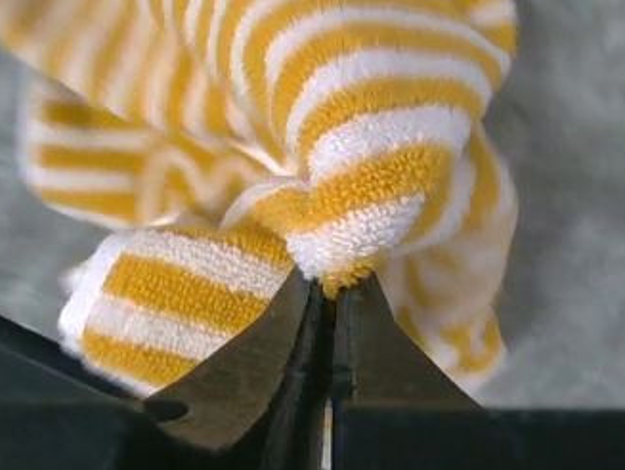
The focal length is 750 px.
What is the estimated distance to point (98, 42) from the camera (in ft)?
0.856

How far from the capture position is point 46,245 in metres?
0.315

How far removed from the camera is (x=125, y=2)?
25.8cm

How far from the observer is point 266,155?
0.239 m

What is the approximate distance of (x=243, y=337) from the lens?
0.336 ft

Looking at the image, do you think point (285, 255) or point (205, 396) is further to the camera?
point (285, 255)

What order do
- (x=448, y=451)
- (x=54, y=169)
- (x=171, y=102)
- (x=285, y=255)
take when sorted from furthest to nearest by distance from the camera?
(x=54, y=169)
(x=171, y=102)
(x=285, y=255)
(x=448, y=451)

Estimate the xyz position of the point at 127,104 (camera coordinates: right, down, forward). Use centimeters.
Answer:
(-6.4, -4.5, 26.0)

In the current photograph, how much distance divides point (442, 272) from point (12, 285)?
0.663ft

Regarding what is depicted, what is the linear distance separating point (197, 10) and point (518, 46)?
10.3cm

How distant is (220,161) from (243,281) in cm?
10.9

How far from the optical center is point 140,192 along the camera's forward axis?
10.79 inches

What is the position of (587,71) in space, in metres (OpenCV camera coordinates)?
(0.089, -0.053, 0.234)

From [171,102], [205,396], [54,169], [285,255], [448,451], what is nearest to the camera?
[448,451]

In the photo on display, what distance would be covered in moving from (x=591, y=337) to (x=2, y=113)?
0.786 ft

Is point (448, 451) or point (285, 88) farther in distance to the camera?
point (285, 88)

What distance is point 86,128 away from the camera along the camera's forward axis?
274 millimetres

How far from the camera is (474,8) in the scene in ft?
0.727

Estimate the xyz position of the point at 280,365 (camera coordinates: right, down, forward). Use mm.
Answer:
(-4, 15, 91)

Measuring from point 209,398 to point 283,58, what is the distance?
0.372 ft

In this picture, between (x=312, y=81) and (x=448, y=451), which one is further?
(x=312, y=81)

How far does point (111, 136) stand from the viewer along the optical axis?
0.897 feet
